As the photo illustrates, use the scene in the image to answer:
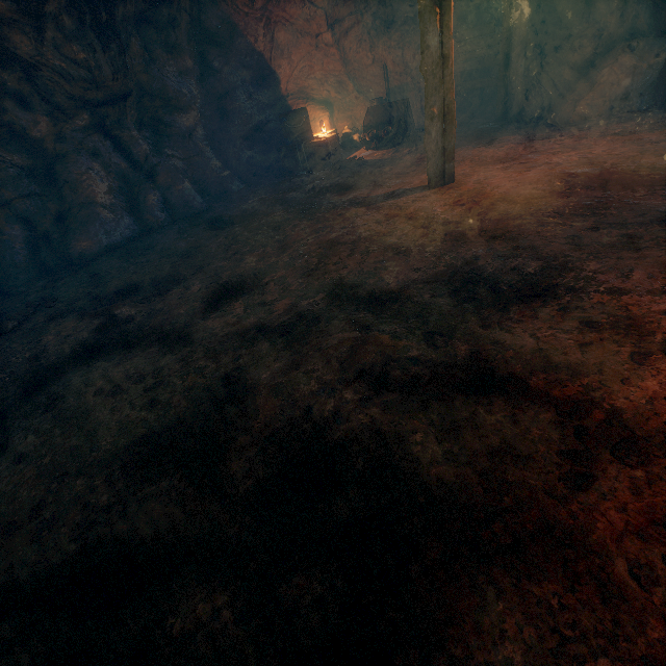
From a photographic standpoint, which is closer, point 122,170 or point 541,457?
point 541,457

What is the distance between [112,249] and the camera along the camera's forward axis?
8.91 m

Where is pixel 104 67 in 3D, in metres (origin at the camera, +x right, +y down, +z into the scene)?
(-5.23, -6.09, 7.63)

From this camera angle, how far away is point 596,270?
3578 mm

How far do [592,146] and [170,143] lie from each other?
11.5 meters

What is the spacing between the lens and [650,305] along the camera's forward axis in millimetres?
3010

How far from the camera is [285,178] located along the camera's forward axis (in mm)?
11711

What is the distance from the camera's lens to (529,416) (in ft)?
8.33

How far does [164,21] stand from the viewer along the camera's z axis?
8992 mm

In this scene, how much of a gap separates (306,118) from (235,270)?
25.6ft

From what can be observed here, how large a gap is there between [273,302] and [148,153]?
8.19 m

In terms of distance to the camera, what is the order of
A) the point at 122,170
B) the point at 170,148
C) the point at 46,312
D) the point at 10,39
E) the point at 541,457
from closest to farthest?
the point at 541,457, the point at 46,312, the point at 10,39, the point at 122,170, the point at 170,148

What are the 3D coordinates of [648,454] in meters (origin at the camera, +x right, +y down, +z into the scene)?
(2.01, 0.77, 2.12)

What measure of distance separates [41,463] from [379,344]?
11.5ft

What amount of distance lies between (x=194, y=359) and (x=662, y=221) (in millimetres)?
5769

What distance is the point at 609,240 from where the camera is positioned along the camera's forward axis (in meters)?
3.94

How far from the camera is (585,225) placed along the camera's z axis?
431 cm

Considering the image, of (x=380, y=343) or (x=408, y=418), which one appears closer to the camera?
(x=408, y=418)

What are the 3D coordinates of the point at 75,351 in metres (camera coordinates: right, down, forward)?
(-3.76, 0.27, 4.86)

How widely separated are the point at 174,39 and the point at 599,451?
13.3 metres

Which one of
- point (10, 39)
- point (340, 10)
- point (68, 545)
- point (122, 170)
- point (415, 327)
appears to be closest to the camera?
point (68, 545)

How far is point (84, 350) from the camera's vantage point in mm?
4879

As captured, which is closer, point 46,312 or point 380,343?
point 380,343
